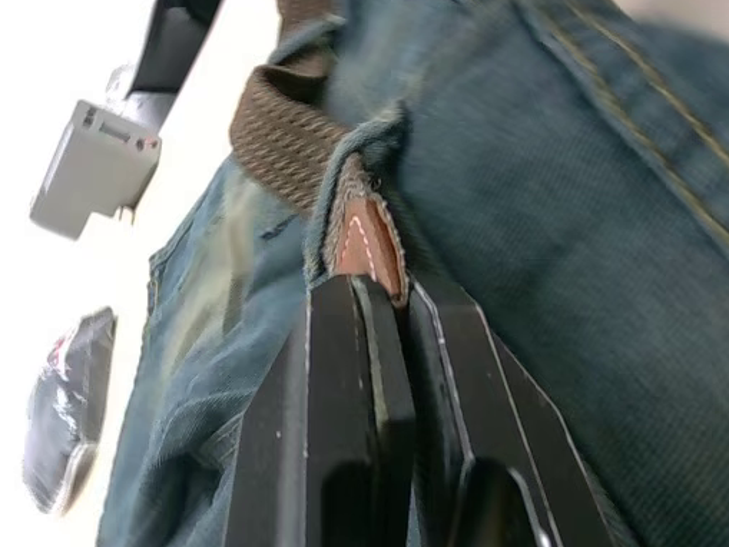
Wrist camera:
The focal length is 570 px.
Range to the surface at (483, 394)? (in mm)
63 mm
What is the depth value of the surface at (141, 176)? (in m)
0.700 m
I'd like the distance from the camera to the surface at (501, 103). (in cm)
10.9 cm
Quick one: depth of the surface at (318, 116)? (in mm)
147 mm
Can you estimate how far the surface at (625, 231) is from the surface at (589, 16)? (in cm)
4.7 cm
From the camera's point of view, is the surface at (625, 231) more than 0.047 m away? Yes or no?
Yes
